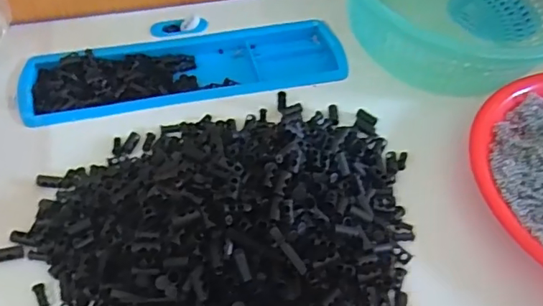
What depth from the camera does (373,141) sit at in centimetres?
44.3

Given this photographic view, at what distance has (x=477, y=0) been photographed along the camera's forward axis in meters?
0.580

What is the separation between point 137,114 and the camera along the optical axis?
0.458 metres

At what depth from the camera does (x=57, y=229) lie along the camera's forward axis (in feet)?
1.188

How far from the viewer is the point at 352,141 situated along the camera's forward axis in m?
0.435

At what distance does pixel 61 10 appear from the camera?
1.787 feet

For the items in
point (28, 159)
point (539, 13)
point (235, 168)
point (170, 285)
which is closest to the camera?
point (170, 285)

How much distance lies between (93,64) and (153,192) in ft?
0.696

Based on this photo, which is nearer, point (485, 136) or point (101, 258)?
point (101, 258)

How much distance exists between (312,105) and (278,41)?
0.113 m

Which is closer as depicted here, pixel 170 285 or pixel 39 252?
pixel 170 285

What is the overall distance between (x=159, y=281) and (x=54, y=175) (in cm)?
14.3

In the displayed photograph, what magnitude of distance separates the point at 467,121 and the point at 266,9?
24.9cm

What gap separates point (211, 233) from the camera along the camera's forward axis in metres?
0.335

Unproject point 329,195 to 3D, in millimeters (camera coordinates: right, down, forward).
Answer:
(40, 29, 368)

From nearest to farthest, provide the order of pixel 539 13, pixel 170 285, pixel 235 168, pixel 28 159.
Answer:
pixel 170 285, pixel 235 168, pixel 28 159, pixel 539 13

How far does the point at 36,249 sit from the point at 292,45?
310 millimetres

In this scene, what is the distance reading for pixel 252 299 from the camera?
326 millimetres

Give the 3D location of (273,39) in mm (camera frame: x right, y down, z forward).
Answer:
(2, -118, 551)

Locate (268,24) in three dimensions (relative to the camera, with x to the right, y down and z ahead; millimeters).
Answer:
(-3, -136, 566)

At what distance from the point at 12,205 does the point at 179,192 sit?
0.135 m

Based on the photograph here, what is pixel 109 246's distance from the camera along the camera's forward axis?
0.338m

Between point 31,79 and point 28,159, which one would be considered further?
point 31,79
